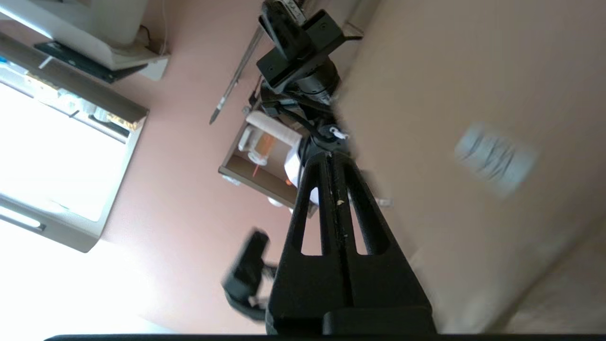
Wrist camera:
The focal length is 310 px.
Q1. Checking: how far is pixel (100, 57) from my camera right now? Roughly is fine.
A1. 39 inches

Q2. In this picture, how far from the camera is pixel (84, 43)? Roughly is fine.
A2. 38 inches

Q3. I want to know how far pixel (100, 57) is from pixel (84, 43). Roughly is fine.
A3. 2 inches

